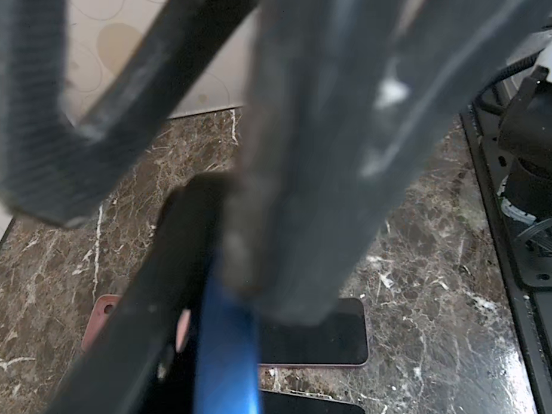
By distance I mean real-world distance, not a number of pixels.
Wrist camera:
What's the spatial distance between the point at column 140, row 98 and the point at column 469, row 393?
39.7 cm

Okay, the point at column 469, row 393 versus the point at column 143, row 146: which one's closer to the camera?
The point at column 143, row 146

How do the point at column 524, row 245 and the point at column 140, row 98 compare, which is closer to the camera?
The point at column 140, row 98

So is the point at column 537, row 297 further from the camera than 30 cm, would you say?
Yes

From the point at column 501, row 178, how far is the point at column 524, row 245?
8.5 cm

is the point at column 501, row 178 behind the point at column 512, row 412 depth-wise
Yes

How far off is the point at column 537, row 297 from the point at column 143, row 146?
44.4 cm

